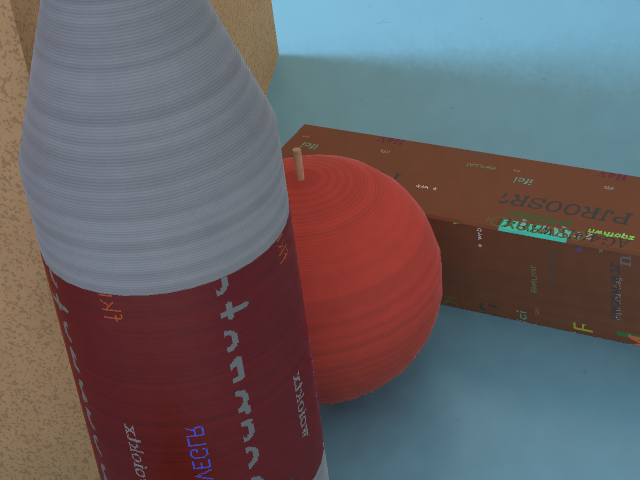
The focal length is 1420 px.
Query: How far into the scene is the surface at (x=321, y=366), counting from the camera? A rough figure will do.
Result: Approximately 42 cm.
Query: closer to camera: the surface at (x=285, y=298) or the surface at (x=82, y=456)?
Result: I'd say the surface at (x=285, y=298).
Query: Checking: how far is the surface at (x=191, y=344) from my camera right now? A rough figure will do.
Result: Around 32 cm.
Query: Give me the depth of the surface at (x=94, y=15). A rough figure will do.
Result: Roughly 29 cm from the viewpoint.
